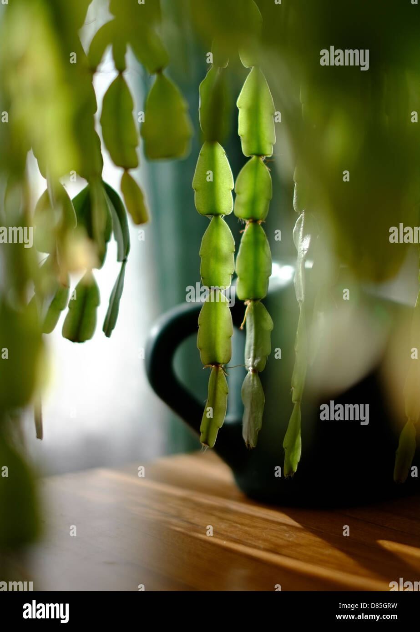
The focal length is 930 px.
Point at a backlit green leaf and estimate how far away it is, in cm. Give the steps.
Location: (119, 124)
Opposite edges: (114, 79), (124, 168)
Span in pixels = sqrt((124 - 114)**2 + (168 - 79)**2) = 90 px
True span ~ 3.8 cm
Depth = focal length * true span / span in pixels = 930 * 3.8 / 90 = 39.3 cm
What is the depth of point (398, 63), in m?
0.36
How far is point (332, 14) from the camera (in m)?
0.34
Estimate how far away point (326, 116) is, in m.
0.37
